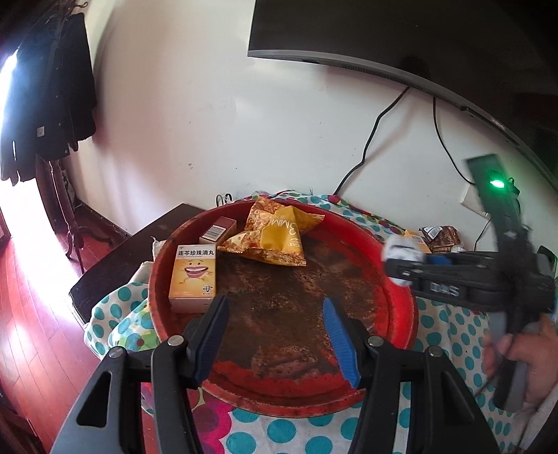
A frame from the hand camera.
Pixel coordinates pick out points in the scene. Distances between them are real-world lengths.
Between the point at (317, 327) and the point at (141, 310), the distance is 209 millimetres.
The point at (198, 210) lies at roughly 663 millimetres from the camera.
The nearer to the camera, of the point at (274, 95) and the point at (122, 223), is the point at (274, 95).
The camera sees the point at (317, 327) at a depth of 225 millimetres.
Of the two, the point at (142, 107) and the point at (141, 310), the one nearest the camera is the point at (141, 310).
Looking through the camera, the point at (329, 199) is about 475 millimetres away.
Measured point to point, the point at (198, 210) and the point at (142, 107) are 466 millimetres apart.
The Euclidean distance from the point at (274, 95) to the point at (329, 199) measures 276 millimetres.
